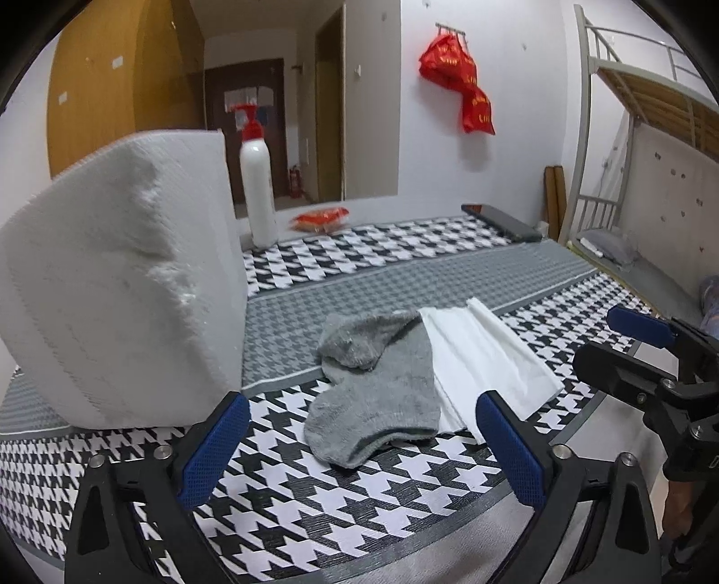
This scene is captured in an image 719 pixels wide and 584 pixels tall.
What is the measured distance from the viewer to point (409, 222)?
425mm

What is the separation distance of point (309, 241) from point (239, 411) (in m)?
0.302

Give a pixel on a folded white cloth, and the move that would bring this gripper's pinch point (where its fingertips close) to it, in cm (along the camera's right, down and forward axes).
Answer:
(485, 355), offset (9.3, -0.3, 6.1)

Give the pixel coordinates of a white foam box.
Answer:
(122, 288)

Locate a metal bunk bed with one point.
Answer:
(660, 99)

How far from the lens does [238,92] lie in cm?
240.3

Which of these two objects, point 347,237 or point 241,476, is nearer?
point 241,476

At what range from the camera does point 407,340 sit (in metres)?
0.198

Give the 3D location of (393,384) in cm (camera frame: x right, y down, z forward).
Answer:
(2.0, 4.5, 16.8)

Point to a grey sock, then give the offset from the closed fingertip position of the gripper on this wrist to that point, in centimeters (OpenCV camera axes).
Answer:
(378, 387), offset (1.0, 1.1, 3.5)

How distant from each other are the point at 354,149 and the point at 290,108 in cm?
212.6

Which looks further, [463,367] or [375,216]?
[375,216]

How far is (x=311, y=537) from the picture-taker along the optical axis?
0.100 meters

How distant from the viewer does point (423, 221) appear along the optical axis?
429 millimetres

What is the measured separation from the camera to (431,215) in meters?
0.453

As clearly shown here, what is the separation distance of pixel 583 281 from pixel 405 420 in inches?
13.48

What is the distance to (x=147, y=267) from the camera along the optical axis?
3.30 inches

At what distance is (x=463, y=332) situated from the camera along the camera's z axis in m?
0.209

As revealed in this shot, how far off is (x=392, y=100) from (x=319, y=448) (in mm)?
1500

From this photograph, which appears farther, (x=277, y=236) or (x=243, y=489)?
(x=277, y=236)

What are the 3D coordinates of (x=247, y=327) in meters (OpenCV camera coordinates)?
(-0.098, 0.012, 0.223)
